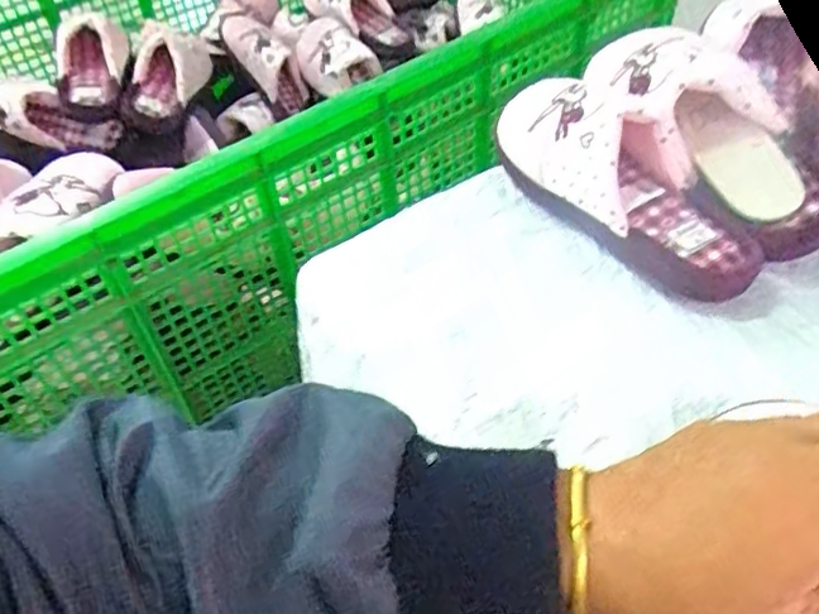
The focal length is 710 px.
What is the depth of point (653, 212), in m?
0.478
